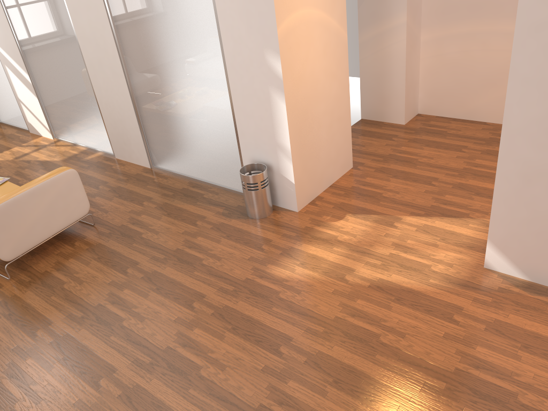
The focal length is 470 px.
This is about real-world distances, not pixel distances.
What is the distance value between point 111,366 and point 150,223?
67.2 inches

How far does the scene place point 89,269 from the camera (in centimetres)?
398

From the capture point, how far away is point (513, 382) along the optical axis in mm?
2585

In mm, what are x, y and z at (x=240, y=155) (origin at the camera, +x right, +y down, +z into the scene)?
(-318, -471, 4511)

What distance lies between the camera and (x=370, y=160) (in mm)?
5086

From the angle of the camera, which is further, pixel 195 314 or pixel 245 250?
pixel 245 250

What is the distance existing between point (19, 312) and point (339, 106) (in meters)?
3.23

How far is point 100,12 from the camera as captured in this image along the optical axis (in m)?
4.78

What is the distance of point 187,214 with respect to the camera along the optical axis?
180 inches

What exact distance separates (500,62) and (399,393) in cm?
405

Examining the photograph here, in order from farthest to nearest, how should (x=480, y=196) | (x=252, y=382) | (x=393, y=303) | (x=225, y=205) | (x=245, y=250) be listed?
1. (x=225, y=205)
2. (x=480, y=196)
3. (x=245, y=250)
4. (x=393, y=303)
5. (x=252, y=382)

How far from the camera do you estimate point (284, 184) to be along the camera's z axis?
4.31 metres

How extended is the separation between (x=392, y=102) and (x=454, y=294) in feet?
10.4

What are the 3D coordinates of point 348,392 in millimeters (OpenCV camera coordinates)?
(415, 1048, 2660)

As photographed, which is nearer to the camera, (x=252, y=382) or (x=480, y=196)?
(x=252, y=382)

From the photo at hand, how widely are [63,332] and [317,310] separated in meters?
1.80

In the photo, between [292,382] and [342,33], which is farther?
[342,33]

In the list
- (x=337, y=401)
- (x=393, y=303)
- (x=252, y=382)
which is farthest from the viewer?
(x=393, y=303)

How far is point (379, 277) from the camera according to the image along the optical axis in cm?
346

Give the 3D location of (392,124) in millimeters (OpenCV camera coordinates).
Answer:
(1454, -993, 5850)

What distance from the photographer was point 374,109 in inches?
235

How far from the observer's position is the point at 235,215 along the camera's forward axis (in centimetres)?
445

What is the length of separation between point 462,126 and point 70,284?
450 cm
